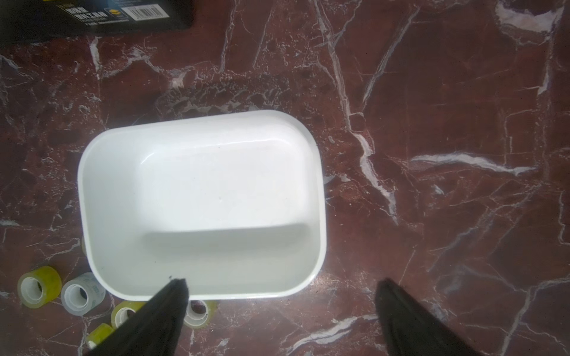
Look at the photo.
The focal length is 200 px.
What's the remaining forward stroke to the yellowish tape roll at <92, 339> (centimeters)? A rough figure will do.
8 centimeters

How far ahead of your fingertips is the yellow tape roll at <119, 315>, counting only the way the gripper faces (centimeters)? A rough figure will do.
10 centimeters

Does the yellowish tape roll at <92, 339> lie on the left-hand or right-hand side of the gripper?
left

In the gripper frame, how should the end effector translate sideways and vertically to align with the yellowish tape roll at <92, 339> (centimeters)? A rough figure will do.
24 centimeters to the left and 20 centimeters down

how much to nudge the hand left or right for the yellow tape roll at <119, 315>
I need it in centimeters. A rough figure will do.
21 centimeters to the left

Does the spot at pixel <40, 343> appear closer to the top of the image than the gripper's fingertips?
no

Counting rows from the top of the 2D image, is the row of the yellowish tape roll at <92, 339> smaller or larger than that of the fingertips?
larger

